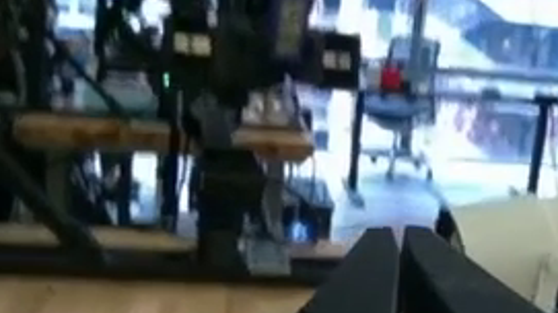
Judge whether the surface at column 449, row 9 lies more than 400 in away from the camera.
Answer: no
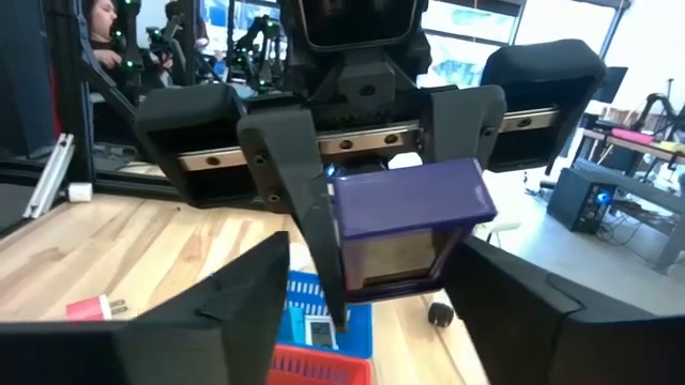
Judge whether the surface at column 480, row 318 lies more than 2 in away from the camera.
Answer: yes
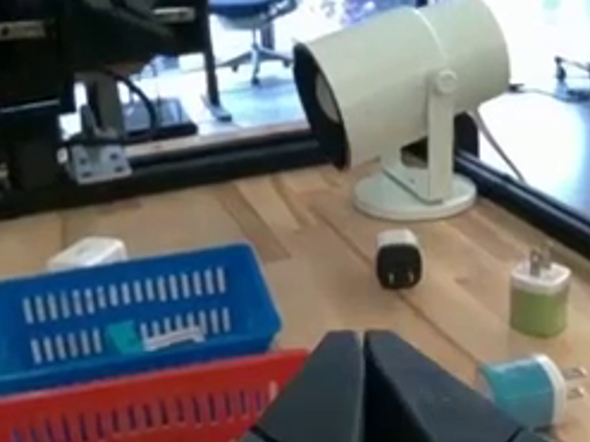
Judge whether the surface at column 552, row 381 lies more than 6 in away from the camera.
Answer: yes
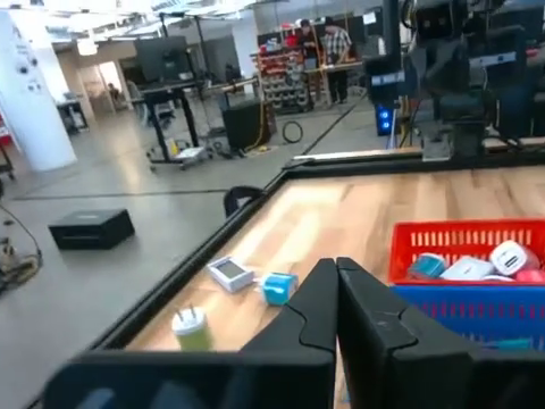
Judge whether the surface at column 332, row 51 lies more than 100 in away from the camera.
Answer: yes
